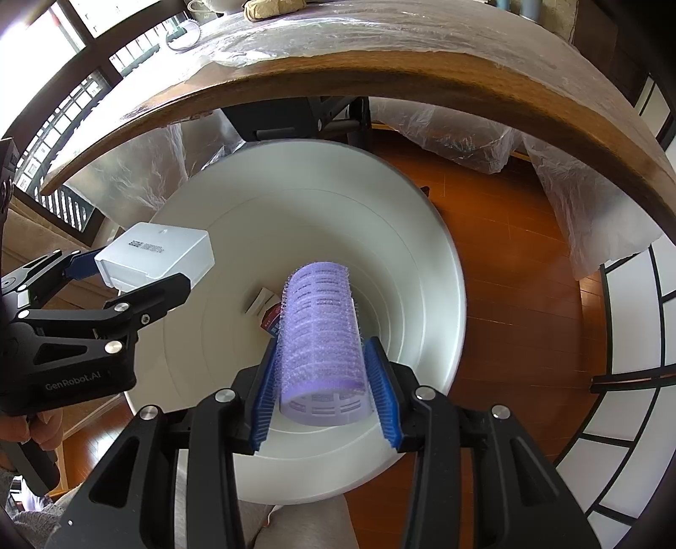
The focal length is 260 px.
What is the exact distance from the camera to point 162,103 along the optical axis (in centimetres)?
9.9

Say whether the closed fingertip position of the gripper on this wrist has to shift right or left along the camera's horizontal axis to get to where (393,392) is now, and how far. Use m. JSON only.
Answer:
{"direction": "right", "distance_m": 0.021}

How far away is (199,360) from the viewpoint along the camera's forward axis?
10.00 inches

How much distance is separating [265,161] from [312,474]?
0.25 meters

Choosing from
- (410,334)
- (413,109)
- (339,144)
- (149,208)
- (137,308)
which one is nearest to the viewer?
(137,308)

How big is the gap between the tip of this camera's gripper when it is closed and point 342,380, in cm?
4.7

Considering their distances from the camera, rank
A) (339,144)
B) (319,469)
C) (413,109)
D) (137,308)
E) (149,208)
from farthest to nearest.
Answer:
(413,109)
(149,208)
(339,144)
(319,469)
(137,308)

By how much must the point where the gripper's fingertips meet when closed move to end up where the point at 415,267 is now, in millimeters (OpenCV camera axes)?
(69, -51, 65)

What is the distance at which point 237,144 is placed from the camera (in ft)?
1.93

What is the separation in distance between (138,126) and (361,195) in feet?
0.60

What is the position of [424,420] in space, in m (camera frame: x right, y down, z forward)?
(0.030, 0.041, 0.067)

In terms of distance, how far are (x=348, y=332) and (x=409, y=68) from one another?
0.11m

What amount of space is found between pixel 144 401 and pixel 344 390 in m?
0.19

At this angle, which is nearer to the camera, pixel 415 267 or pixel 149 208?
pixel 415 267

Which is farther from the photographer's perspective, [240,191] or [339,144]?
[240,191]

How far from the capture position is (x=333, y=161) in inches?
7.71

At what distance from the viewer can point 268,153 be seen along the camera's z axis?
0.672 feet

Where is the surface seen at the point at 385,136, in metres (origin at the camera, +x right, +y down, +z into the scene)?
(0.311, -0.765, 1.156)

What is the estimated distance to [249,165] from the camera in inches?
8.44

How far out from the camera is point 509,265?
841mm

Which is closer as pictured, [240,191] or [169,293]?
[169,293]

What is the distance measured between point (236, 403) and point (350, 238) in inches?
8.63

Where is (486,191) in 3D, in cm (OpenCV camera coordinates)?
(72.5, -42.1, 95.8)

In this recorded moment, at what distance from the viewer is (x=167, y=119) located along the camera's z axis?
109 mm

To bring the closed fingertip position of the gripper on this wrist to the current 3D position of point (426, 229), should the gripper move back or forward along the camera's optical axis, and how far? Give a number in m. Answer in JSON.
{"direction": "forward", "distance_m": 0.033}

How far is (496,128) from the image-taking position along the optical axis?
1.396ft

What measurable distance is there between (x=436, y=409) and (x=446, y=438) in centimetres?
1.2
